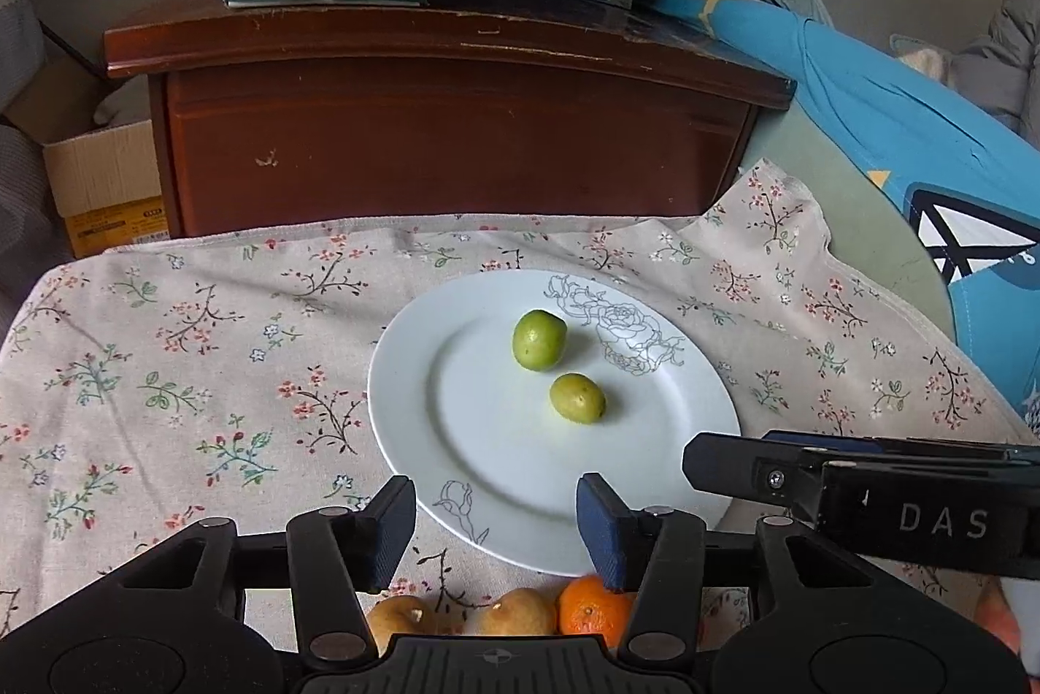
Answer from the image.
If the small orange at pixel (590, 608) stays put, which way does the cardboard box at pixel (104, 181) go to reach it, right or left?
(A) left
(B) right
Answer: (B) right
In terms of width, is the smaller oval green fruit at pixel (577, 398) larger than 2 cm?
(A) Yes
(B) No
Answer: (A) Yes
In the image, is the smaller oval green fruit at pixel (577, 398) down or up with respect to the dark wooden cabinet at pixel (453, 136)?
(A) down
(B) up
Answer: (A) down
